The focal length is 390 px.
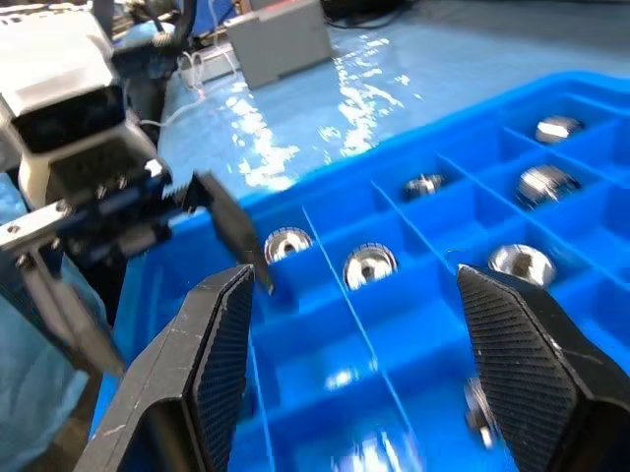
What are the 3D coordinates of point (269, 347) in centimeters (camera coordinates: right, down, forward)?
(-2.1, 5.8, 20.7)

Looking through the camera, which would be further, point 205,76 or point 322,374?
point 205,76

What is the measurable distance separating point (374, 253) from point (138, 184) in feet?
0.428

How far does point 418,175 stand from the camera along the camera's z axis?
28.0 centimetres

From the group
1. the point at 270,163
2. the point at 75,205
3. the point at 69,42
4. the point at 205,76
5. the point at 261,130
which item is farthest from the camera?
the point at 205,76

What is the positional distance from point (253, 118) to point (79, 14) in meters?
0.463

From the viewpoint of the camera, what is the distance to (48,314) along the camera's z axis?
0.152 metres

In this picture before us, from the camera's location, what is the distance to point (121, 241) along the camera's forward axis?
0.193 meters

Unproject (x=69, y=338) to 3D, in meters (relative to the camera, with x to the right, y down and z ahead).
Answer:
(-0.092, 0.038, 0.148)

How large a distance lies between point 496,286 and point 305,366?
144mm

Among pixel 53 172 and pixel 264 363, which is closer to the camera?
pixel 53 172

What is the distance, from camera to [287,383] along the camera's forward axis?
0.204 metres

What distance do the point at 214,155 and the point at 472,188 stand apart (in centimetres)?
36.8

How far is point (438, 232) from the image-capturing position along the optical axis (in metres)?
0.250

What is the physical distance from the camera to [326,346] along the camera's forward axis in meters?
0.215

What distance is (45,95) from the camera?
0.127 meters

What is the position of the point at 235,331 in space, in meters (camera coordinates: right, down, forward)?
(-0.015, 0.020, 0.082)

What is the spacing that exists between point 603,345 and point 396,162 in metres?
0.161

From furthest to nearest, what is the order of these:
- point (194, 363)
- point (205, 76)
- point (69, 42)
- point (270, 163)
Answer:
point (205, 76) > point (270, 163) > point (69, 42) > point (194, 363)

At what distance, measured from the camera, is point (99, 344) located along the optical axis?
0.150m

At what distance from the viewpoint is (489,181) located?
0.802ft

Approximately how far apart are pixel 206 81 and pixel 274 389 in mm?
807
